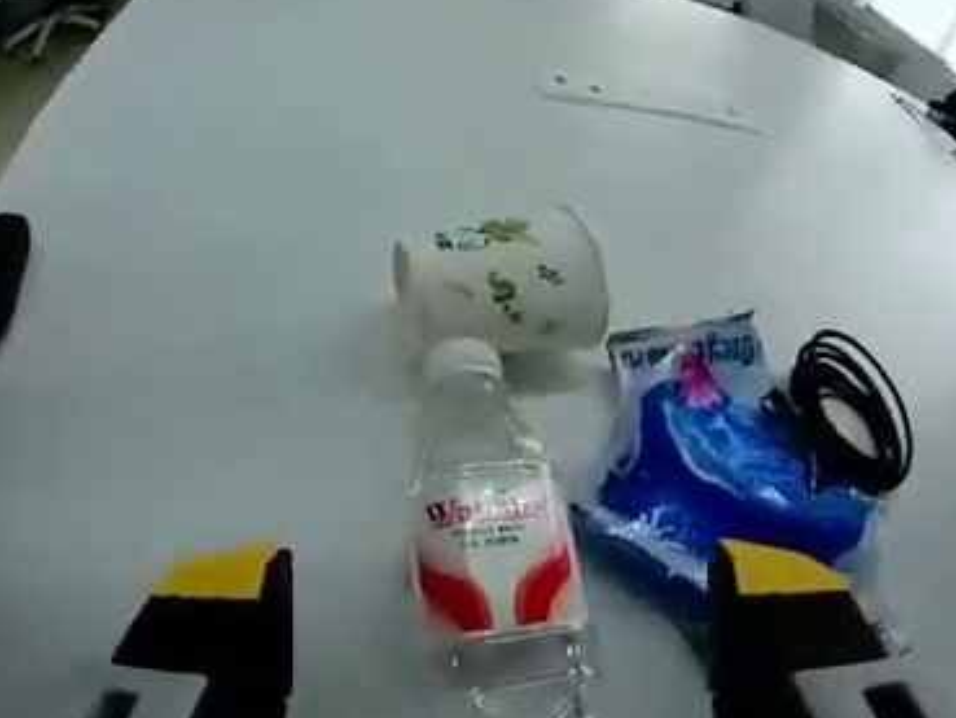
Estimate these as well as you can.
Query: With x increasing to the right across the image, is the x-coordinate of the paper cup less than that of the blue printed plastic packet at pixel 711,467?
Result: yes
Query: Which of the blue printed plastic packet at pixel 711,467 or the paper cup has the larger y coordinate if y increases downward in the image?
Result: the blue printed plastic packet
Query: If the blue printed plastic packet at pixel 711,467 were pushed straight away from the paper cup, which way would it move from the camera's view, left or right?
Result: right
